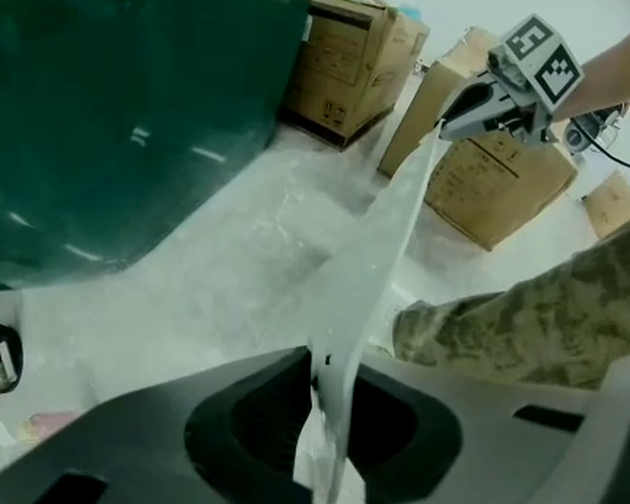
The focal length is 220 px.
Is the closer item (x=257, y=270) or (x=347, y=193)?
(x=257, y=270)

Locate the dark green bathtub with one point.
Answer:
(66, 109)

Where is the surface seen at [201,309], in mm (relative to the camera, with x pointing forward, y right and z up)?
(485, -268, -140)

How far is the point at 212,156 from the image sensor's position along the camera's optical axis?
19.77 inches

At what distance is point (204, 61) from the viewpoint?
0.277 meters

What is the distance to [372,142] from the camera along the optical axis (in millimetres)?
985

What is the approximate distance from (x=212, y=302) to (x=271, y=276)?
162 millimetres

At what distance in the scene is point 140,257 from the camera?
19.20 inches

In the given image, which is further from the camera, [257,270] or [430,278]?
[430,278]

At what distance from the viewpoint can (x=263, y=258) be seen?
58.0cm

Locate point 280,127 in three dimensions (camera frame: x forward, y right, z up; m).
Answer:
(0.897, -0.156, 0.564)

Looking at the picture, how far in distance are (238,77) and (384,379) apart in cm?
56.1

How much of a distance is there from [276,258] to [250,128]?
39.2 cm

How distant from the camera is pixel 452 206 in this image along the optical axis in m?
0.756

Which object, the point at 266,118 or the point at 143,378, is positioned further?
the point at 266,118

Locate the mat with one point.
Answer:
(379, 255)

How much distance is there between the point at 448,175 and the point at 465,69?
1.281 ft

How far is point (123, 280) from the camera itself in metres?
0.459

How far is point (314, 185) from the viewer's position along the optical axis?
0.746 metres
